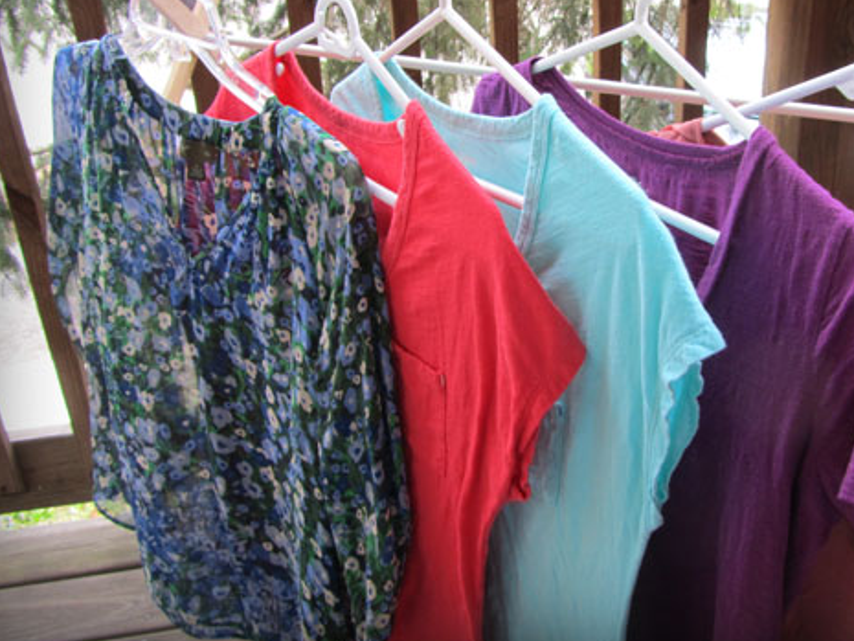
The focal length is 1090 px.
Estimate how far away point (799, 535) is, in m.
0.741
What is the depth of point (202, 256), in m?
0.888
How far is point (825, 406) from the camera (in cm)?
70.7
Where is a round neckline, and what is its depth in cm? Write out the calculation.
Position in the image: (671, 157)
Edges: (528, 61), (741, 212)
Span in pixels = √((741 − 528)² + (212 − 61)²) = 261 px
Physical span ≈ 19.4 cm
Distance from the camera = focal length × physical span / span in pixels = 1090 × 19.4 / 261 = 81.0 cm
